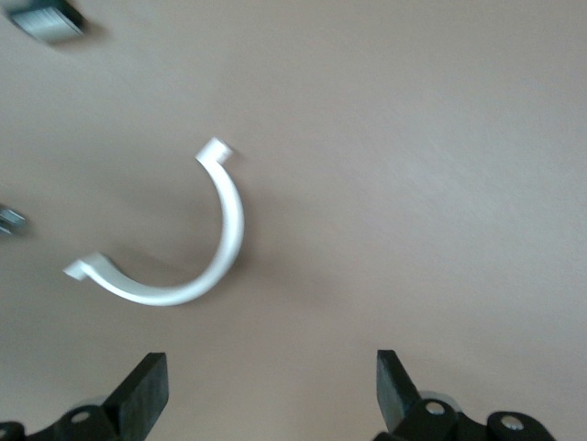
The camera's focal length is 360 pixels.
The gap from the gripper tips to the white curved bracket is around 0.255 meters.
